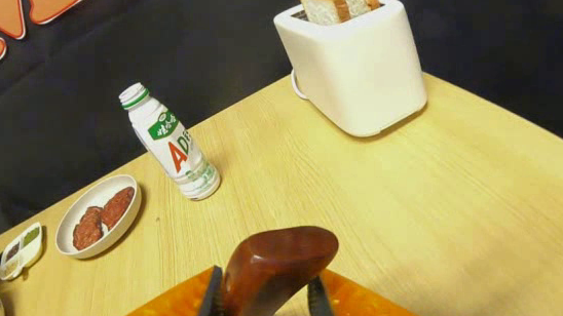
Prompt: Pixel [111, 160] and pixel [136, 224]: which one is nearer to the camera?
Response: Pixel [136, 224]

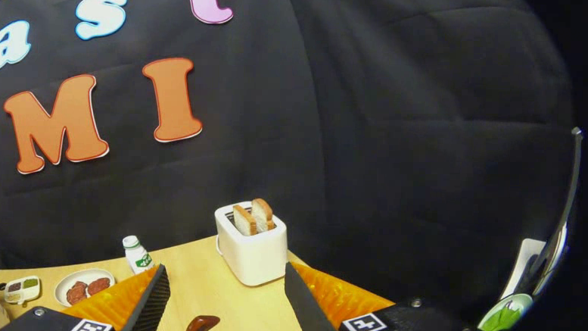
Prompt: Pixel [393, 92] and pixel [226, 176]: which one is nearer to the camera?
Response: Pixel [393, 92]

